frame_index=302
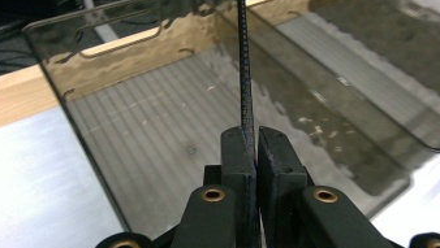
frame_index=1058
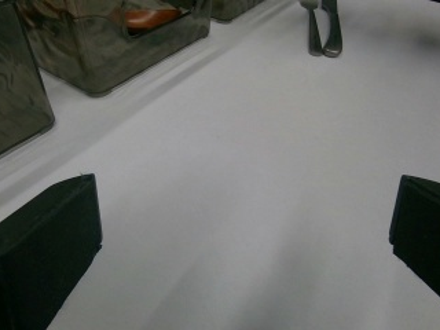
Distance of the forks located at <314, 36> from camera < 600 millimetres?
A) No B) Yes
B)
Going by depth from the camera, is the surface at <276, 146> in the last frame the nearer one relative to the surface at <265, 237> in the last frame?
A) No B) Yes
A)
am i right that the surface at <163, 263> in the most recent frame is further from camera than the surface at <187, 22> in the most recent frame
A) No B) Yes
A)
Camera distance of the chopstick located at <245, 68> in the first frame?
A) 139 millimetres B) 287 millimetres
A)
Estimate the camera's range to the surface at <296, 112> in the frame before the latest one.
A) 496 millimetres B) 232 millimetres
B)
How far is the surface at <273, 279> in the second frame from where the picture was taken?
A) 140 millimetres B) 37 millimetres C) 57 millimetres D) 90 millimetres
A)
